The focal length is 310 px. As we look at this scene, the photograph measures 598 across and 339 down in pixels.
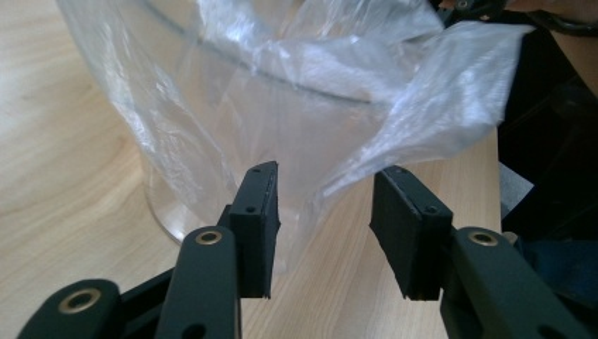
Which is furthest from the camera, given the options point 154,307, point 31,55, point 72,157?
point 31,55

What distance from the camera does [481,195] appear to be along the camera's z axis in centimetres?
36.4

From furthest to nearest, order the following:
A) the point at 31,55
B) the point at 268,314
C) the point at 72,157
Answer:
1. the point at 31,55
2. the point at 72,157
3. the point at 268,314

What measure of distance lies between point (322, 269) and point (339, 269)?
0.048ft

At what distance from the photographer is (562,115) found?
384 millimetres

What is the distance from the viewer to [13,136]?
21.5 cm

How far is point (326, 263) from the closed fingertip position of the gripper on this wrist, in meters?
0.142

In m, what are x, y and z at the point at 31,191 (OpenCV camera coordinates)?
(-0.173, 0.014, 0.197)

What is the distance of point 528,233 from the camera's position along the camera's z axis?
515 millimetres

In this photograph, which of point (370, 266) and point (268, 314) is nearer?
point (268, 314)

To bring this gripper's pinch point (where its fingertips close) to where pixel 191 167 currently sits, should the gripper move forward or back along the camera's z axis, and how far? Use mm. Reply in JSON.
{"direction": "forward", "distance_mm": 88}

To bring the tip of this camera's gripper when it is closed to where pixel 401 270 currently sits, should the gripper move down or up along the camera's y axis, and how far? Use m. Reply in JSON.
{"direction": "down", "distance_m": 0.020}

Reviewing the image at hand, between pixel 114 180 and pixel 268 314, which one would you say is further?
pixel 114 180

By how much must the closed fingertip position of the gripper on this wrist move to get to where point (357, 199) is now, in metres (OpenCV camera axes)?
(0.046, 0.021, 0.178)

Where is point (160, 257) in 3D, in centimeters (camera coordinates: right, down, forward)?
(-9.1, 5.7, 19.9)

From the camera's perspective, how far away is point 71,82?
0.261 meters

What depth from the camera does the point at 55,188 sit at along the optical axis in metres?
0.203

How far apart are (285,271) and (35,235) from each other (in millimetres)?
158

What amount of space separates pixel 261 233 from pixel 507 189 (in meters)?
1.894

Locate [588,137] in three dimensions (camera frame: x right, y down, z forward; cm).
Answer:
(37.3, -4.1, 39.2)

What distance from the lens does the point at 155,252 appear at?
0.200 meters

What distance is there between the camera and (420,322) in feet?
0.771

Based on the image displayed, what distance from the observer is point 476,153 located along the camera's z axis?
0.422 metres

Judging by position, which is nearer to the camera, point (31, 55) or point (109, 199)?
point (109, 199)

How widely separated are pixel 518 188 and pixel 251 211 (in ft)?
6.411

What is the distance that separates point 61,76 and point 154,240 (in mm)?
177

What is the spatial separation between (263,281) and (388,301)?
0.190 metres
